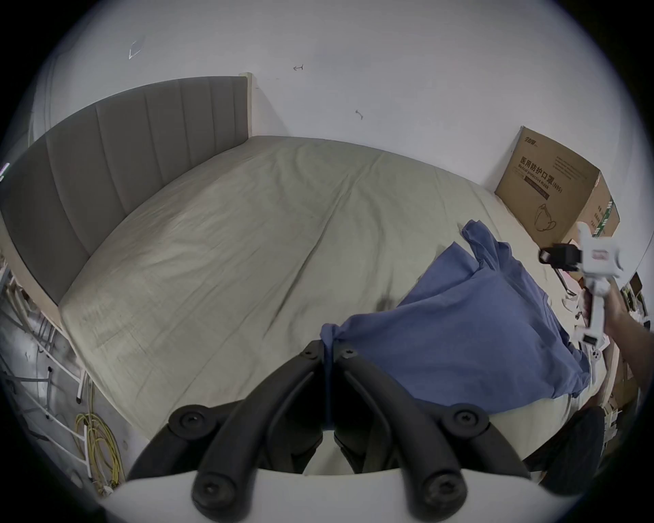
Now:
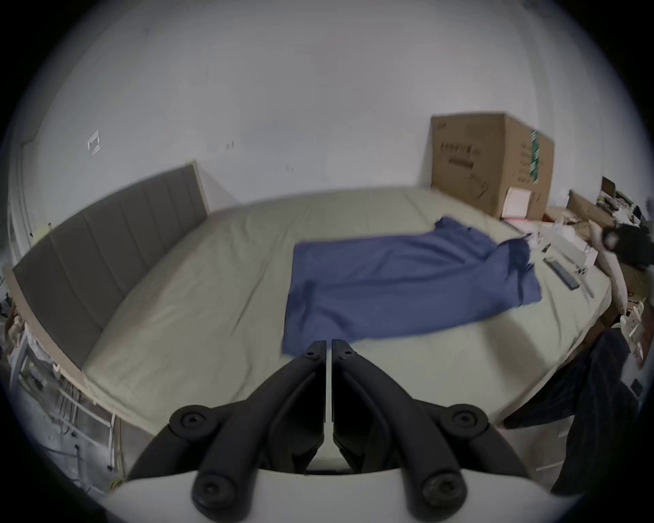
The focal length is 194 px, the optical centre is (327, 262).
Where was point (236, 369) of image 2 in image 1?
hidden
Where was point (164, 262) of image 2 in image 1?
[185, 180]
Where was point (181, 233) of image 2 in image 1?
[214, 149]
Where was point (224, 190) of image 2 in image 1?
[276, 115]
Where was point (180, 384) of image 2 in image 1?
[180, 382]
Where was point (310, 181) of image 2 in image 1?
[377, 136]
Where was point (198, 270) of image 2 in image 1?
[227, 200]
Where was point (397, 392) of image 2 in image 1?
on the gripper
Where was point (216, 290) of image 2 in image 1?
[249, 239]
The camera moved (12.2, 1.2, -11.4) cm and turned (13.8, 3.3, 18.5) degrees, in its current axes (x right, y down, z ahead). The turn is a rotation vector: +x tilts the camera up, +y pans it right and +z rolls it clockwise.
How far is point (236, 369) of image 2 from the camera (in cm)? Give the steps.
Same point in image 1: hidden, so can't triangulate
Depth ≈ 24.4 cm
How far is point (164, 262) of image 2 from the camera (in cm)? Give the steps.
Same point in image 1: (185, 180)
Lens distortion: too large to triangulate
Depth ≈ 57.1 cm
